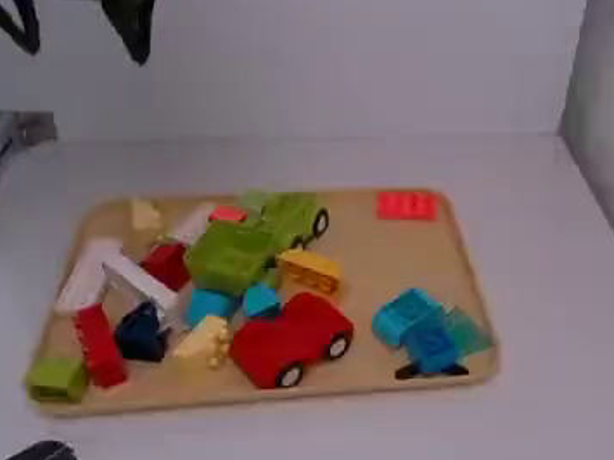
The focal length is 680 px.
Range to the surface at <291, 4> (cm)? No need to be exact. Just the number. 76
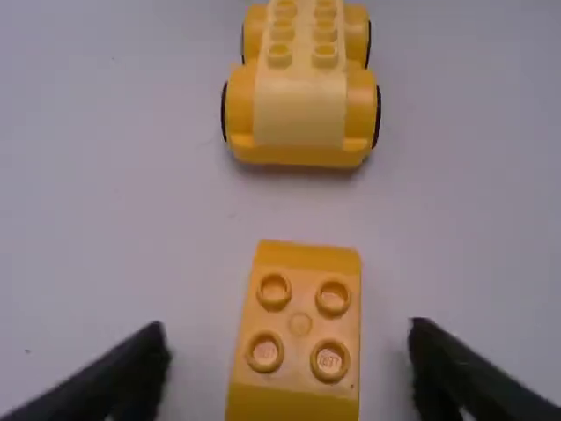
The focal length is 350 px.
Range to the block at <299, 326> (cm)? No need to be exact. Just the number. 9
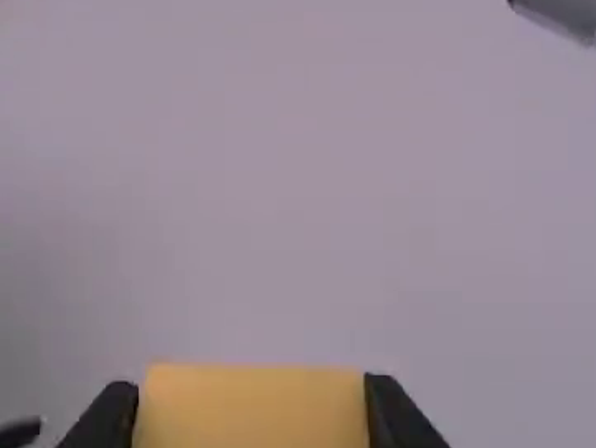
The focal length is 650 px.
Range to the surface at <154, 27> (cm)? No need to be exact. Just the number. 44
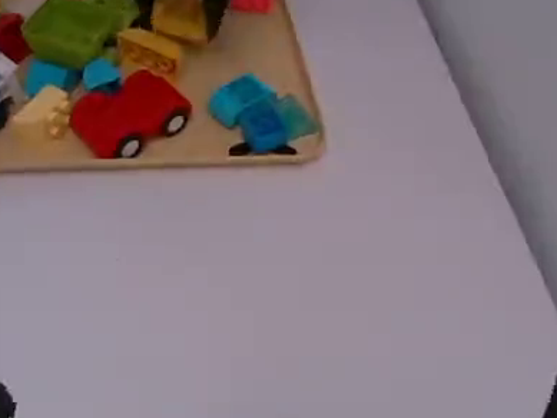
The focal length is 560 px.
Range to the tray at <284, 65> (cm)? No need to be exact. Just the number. 58
